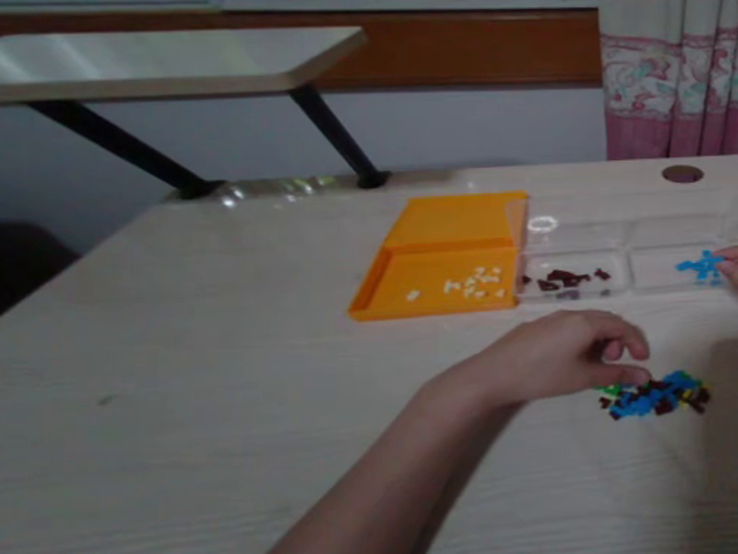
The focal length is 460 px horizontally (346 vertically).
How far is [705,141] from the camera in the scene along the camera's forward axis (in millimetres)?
562

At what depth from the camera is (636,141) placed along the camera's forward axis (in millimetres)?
641

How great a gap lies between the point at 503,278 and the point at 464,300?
4.0 cm

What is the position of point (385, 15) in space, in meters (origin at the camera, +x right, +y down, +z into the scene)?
(-0.005, -0.526, 0.737)

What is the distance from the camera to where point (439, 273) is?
1.522 feet

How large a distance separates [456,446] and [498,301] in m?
0.161

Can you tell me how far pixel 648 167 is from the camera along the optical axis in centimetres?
49.2

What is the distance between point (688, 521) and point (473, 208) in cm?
40.1

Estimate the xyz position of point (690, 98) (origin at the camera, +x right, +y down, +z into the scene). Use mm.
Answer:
(393, -327, 507)

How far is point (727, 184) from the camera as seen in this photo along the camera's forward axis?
1.343 feet

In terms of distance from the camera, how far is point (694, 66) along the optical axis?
46.5 cm

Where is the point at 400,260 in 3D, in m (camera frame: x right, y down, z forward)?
(0.022, -0.019, 0.495)

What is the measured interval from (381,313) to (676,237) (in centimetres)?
27.1

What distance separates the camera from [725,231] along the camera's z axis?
1.160ft

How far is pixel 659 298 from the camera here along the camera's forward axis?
0.343 m

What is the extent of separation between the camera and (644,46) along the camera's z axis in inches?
20.39
